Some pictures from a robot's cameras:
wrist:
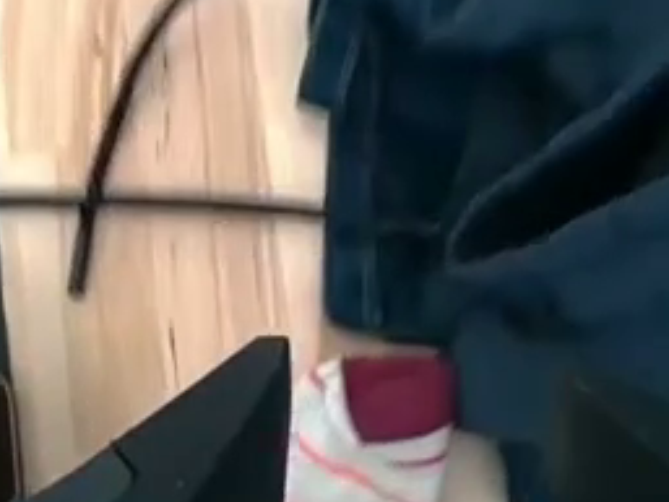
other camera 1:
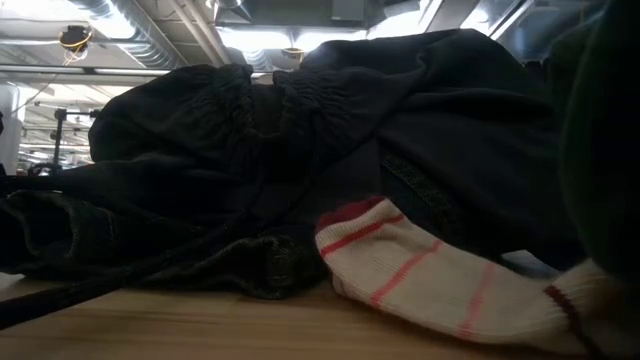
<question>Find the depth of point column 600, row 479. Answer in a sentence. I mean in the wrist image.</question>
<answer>I'd estimate 8.9 centimeters.</answer>
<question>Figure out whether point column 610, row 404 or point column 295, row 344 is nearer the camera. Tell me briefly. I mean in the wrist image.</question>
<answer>Point column 610, row 404.</answer>
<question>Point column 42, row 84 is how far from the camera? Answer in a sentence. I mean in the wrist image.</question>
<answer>It's about 30.4 centimeters away.</answer>
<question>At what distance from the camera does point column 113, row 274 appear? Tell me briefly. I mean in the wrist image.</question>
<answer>29.3 centimeters.</answer>
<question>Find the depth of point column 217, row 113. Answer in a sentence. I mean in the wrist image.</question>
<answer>It's roughly 29.8 centimeters from the lens.</answer>
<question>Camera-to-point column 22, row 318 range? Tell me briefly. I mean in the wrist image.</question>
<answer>Around 29.3 centimeters.</answer>
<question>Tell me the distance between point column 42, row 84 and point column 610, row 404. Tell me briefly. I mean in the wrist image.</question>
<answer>About 26.5 centimeters.</answer>
